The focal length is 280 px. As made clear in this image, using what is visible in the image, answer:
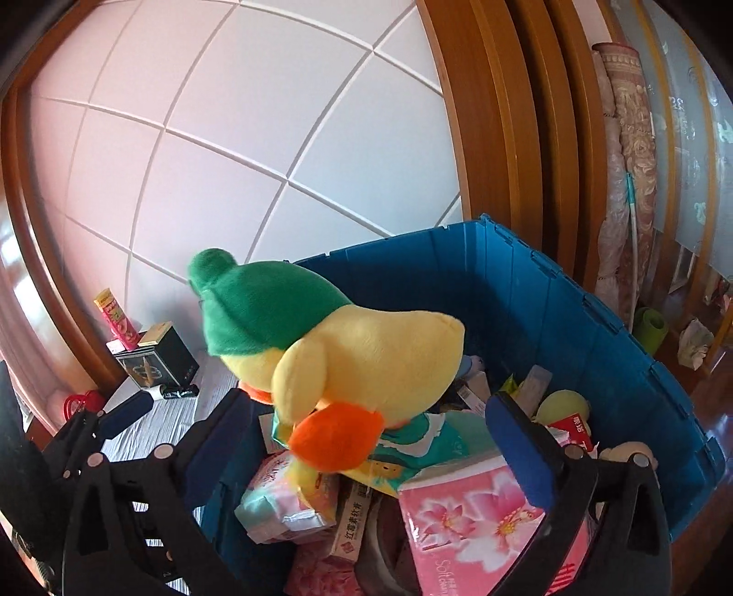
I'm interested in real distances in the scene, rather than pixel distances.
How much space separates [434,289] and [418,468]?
421 mm

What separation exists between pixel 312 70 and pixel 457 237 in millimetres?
525

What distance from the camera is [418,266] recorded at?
1.693 ft

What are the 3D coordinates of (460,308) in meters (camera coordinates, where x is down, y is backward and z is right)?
(-0.004, -0.564, 0.199)

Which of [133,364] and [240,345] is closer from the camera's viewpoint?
[240,345]

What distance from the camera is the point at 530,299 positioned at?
348mm

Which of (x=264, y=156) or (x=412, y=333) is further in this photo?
(x=264, y=156)

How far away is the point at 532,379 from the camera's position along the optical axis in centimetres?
29.3

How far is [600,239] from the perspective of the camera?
60.2cm

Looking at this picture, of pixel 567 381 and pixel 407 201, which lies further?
pixel 407 201

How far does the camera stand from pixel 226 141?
1.811 feet

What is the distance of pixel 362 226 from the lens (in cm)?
71.3

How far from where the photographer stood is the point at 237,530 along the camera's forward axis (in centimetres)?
14.3

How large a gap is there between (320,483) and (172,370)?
737 mm

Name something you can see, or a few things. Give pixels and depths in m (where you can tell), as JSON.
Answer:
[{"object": "black tin", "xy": [156, 358], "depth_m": 0.634}, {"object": "crate", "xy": [573, 321], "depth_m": 0.255}, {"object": "rolled carpet", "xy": [628, 161]}, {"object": "pink tube", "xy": [117, 317]}, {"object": "duck", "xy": [367, 362], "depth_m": 0.135}, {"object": "pink tissue pack", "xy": [472, 518]}]

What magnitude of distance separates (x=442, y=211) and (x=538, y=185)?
27.1cm

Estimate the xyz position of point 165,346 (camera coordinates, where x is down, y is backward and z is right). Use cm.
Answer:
(10.3, -65.8, -57.2)

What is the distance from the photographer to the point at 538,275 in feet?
1.043
